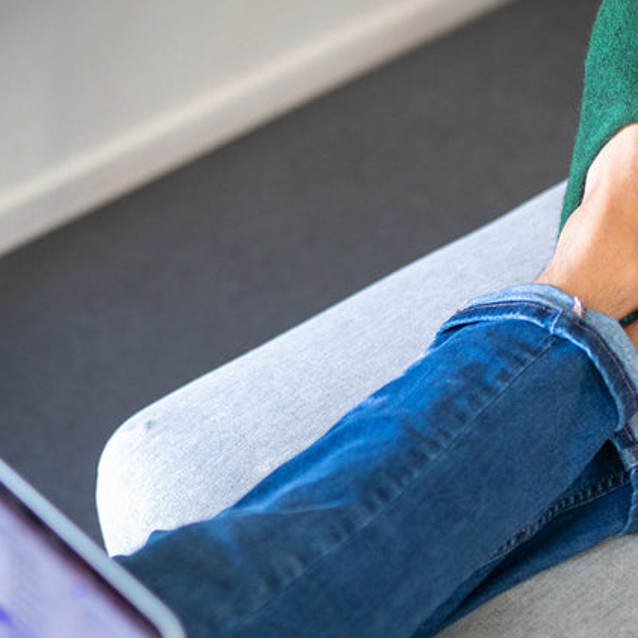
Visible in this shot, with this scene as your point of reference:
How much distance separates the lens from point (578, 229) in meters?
1.10

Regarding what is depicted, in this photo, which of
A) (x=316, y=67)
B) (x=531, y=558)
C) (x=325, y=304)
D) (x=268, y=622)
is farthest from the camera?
(x=316, y=67)

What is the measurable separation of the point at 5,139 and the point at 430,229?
546 millimetres

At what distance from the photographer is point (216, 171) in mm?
1853

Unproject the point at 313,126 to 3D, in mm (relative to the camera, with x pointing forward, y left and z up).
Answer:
(1944, 7, 269)

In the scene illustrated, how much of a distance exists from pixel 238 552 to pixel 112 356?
84 centimetres

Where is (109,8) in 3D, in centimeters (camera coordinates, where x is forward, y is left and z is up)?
(164, 24, 36)

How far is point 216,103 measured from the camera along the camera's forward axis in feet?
6.11

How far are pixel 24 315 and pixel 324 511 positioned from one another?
0.89m

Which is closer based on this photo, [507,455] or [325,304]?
[507,455]

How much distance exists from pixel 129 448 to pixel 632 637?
0.40 metres

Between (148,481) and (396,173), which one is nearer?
(148,481)

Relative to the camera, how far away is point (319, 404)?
1049 mm

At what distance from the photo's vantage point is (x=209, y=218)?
5.84 ft

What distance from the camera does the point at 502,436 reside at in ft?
2.87

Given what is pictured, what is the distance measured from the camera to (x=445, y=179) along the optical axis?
1881 mm

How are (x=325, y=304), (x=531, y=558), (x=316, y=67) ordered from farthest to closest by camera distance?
1. (x=316, y=67)
2. (x=325, y=304)
3. (x=531, y=558)

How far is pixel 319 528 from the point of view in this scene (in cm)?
80

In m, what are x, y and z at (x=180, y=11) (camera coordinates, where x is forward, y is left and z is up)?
(1.74, 0.17, 0.38)

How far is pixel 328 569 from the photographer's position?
0.79 metres

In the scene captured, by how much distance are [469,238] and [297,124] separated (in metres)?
0.77

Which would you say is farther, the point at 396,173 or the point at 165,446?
the point at 396,173

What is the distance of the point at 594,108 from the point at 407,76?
862 millimetres
